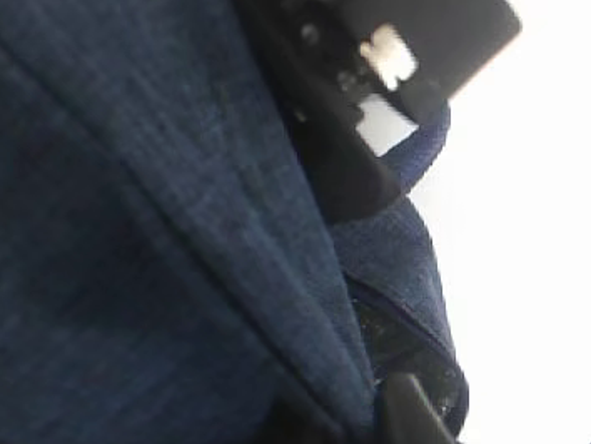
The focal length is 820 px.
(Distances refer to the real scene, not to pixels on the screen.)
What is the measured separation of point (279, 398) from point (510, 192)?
269 millimetres

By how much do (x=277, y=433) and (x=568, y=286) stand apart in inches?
11.38

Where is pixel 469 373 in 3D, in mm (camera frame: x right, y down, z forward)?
(75, 65, 348)

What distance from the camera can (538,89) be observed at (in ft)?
1.13

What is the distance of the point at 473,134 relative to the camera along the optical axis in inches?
13.29

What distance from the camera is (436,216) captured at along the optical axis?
1.102 feet

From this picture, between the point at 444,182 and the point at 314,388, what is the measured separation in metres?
0.25

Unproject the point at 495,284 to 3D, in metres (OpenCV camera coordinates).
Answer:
(0.085, 0.027, 0.348)

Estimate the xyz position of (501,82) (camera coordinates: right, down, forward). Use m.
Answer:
(0.086, -0.058, 0.339)

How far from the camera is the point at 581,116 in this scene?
1.158ft

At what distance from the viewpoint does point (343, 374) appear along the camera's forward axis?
95mm

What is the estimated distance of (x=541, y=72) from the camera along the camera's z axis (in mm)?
345

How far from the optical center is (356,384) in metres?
0.10

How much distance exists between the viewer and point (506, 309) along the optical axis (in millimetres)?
351

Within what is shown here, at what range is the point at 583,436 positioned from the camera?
0.37 meters

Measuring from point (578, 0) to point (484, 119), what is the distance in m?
0.07
